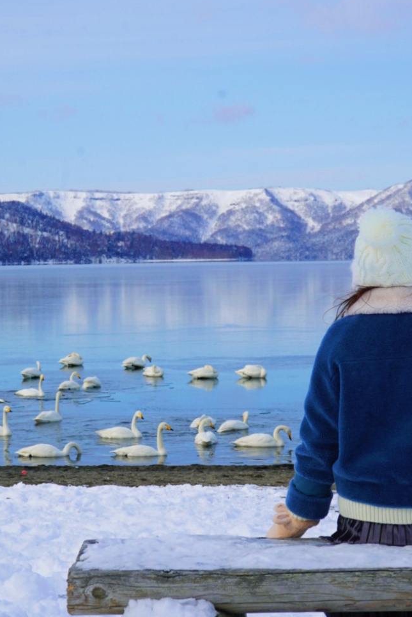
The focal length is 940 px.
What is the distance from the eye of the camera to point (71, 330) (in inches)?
2043

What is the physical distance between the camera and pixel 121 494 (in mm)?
10447

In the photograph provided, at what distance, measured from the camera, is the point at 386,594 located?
363 centimetres

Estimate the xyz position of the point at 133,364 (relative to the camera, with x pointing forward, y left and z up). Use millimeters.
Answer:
(34569, 2684, -2048)

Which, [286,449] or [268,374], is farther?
[268,374]

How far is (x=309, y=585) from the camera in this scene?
3676 millimetres

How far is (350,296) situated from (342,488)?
2.57 ft

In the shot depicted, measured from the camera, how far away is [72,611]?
12.2ft

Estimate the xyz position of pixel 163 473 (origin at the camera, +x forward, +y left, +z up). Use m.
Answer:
(15.17, 0.69, -2.65)

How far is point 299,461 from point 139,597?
85 centimetres

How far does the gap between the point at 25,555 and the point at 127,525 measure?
168 centimetres

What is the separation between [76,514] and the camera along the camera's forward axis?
907 cm

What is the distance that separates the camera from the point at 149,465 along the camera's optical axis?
57.1 feet

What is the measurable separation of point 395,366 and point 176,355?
35618mm

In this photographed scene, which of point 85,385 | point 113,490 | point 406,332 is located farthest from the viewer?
point 85,385

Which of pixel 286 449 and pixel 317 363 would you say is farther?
pixel 286 449

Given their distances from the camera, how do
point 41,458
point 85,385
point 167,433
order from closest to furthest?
point 41,458
point 167,433
point 85,385

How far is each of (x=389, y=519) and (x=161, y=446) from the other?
15.8 m

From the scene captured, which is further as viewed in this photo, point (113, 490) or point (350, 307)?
point (113, 490)

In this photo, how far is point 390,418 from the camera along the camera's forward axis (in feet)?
12.0

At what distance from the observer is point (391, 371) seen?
363 cm

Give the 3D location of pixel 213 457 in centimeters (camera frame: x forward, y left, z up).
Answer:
(1923, -14, -304)

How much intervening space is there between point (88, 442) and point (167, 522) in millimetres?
12592
